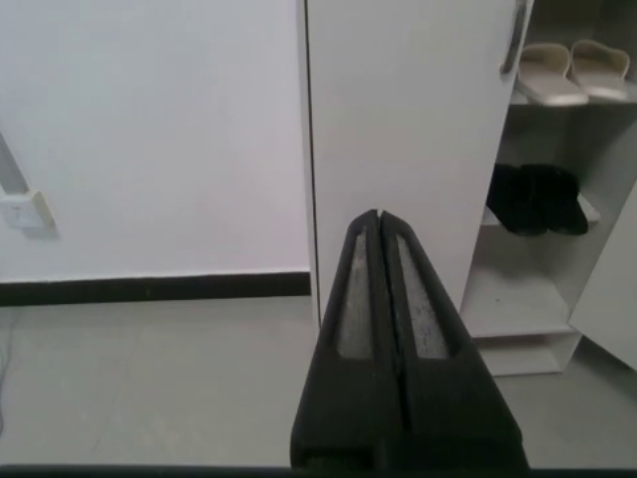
| depth to the spot at (x=629, y=299) | 0.648 metres |
| farther one between the spot at (x=174, y=332) and the spot at (x=499, y=124) | the spot at (x=174, y=332) |
| the spot at (x=157, y=56)/the spot at (x=487, y=163) closer to camera | the spot at (x=487, y=163) |
| farther item, the spot at (x=320, y=132) vs the spot at (x=77, y=120) | the spot at (x=77, y=120) |
